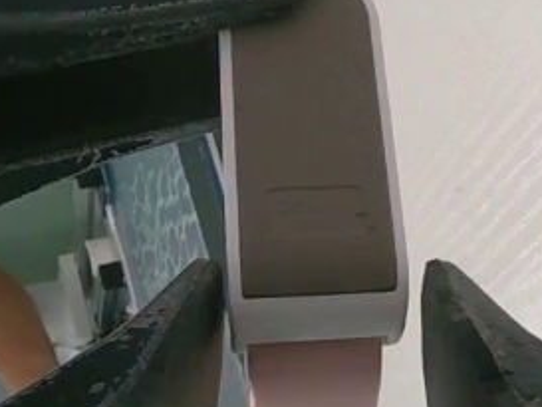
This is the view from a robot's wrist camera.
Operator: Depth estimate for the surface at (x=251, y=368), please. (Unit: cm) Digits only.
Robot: 14
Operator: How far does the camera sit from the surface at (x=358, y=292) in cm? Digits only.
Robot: 12
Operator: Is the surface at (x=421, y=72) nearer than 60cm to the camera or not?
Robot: yep
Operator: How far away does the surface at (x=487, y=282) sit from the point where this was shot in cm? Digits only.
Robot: 24
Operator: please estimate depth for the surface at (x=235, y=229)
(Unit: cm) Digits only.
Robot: 13
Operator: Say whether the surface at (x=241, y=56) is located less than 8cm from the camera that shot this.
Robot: nope
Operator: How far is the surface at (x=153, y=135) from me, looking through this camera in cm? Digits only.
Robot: 16
